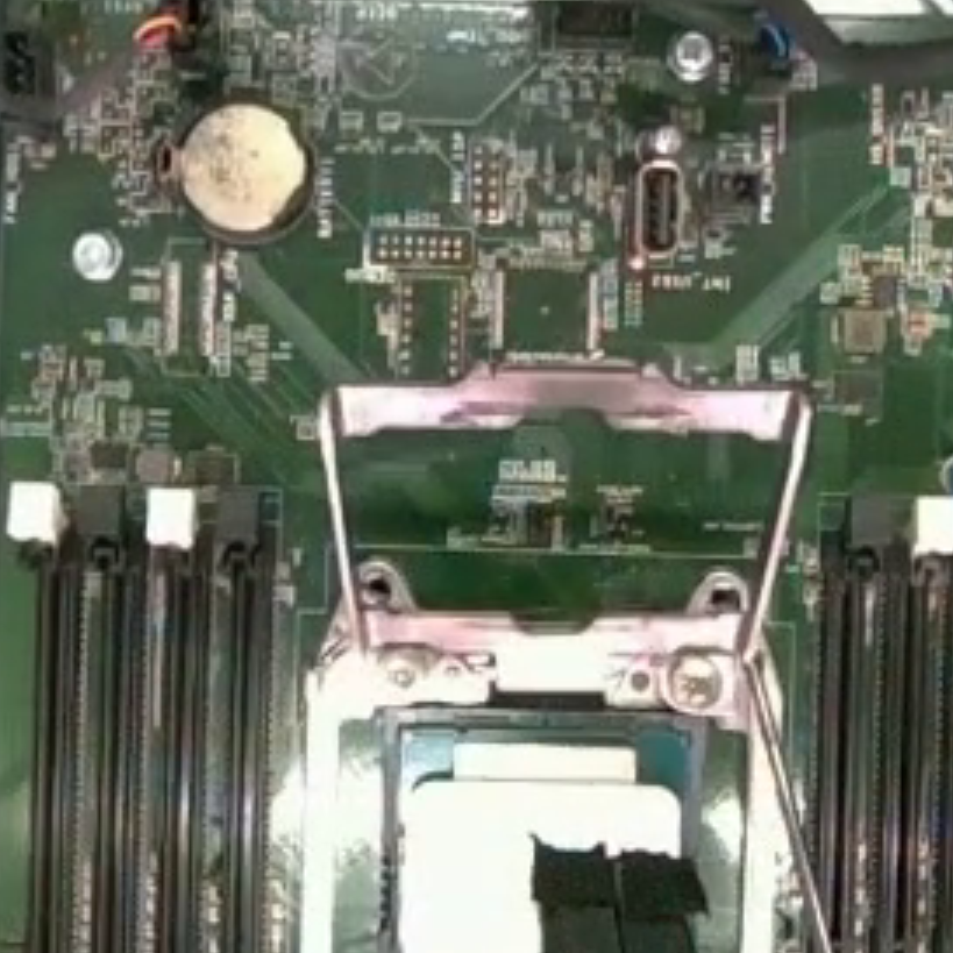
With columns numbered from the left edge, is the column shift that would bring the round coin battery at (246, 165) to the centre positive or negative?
Positive.
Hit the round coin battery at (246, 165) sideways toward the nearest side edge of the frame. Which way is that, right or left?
Left.
